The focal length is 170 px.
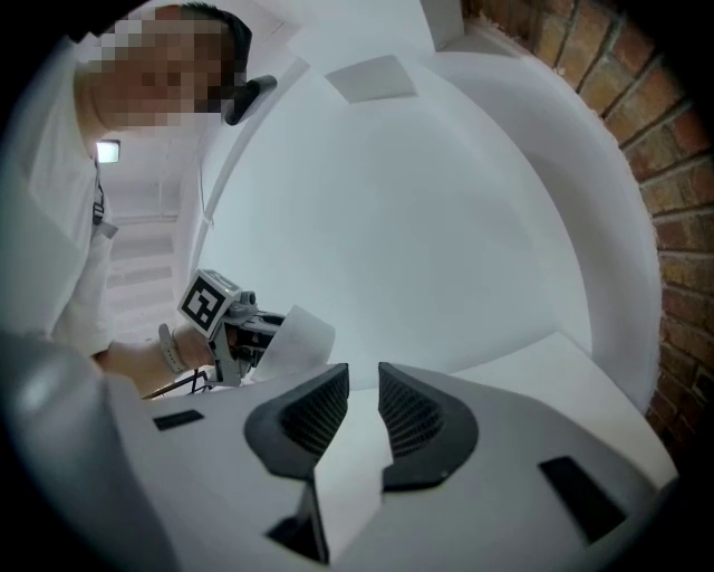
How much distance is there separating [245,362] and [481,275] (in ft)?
1.654

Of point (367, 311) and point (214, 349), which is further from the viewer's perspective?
point (367, 311)

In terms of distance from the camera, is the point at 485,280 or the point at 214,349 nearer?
the point at 214,349

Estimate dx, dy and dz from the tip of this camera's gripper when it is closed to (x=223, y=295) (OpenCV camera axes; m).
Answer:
(-0.166, -0.038, 0.073)

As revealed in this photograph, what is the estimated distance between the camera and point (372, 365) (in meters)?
0.544

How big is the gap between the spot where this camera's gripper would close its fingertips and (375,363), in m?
0.485

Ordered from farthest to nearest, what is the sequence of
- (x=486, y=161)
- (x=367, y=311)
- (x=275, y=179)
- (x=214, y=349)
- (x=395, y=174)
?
(x=275, y=179), (x=367, y=311), (x=395, y=174), (x=486, y=161), (x=214, y=349)

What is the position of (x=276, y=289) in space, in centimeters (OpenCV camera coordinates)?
(-38.1, 2.8, 71.6)

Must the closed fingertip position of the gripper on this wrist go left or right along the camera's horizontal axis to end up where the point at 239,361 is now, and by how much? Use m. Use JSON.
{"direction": "left", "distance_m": 0.165}

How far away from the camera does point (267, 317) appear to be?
248mm

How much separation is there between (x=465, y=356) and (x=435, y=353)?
0.086 meters

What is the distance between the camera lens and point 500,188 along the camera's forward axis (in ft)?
0.968

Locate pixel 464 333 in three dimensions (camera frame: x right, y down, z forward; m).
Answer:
(0.278, 0.132, 0.398)

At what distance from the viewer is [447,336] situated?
1.380 ft

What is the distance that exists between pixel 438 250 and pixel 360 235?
0.739ft

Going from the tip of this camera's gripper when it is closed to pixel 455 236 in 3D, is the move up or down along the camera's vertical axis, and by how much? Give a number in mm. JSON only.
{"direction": "up", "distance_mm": 169}

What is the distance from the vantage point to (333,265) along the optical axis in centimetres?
55.1

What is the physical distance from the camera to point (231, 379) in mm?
191

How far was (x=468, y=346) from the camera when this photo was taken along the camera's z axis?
0.398 m

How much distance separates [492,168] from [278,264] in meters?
0.794

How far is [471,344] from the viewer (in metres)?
0.392

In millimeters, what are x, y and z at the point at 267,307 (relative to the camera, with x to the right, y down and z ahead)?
(-465, 120, 776)

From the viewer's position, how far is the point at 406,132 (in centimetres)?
36.8

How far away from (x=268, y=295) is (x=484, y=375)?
0.885 meters

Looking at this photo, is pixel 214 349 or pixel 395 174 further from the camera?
pixel 395 174

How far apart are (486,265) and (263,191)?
35.43 inches

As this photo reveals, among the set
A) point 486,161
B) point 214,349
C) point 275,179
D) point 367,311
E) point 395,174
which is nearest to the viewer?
point 214,349
